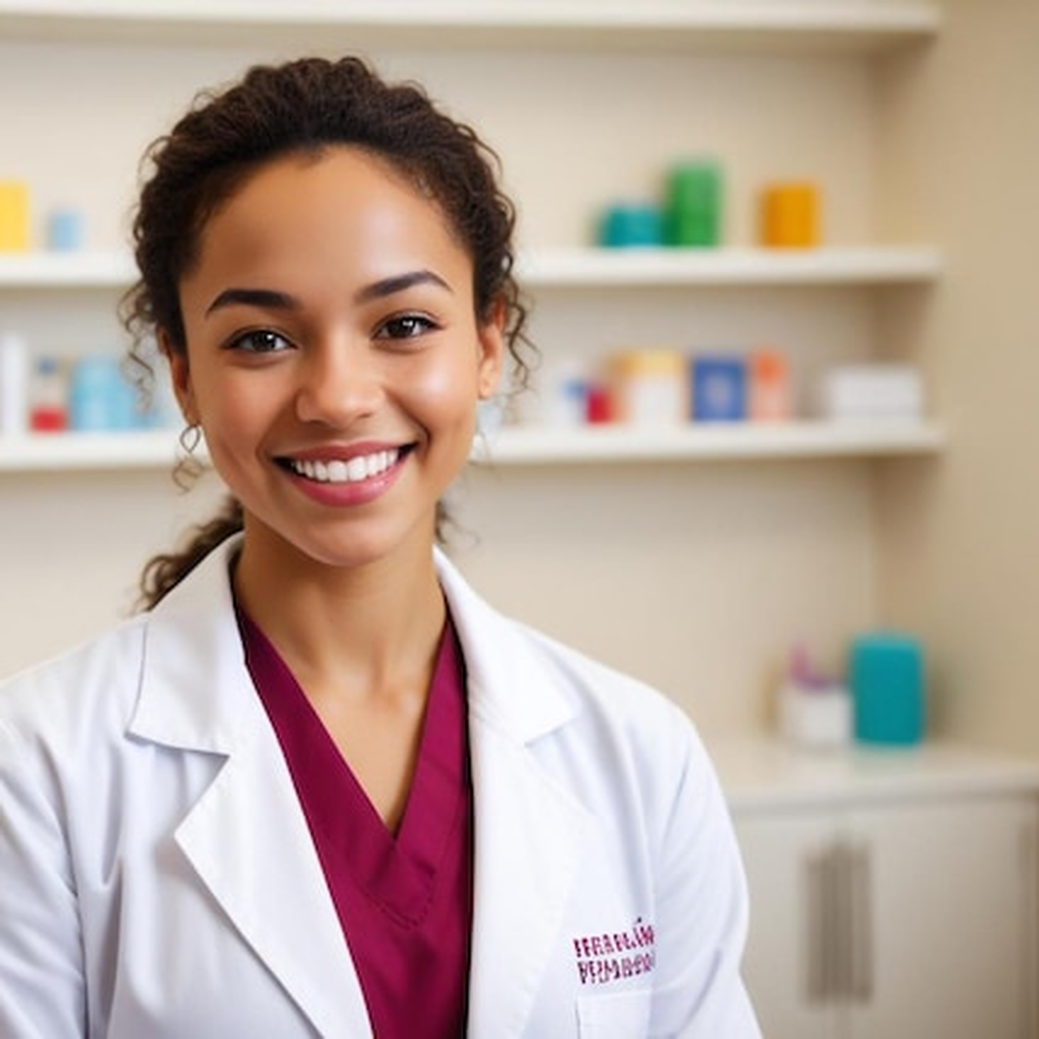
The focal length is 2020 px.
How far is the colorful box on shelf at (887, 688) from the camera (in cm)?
352.1
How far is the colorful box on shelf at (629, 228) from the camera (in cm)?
349.8
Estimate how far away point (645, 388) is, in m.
3.477
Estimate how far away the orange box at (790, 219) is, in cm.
357.4
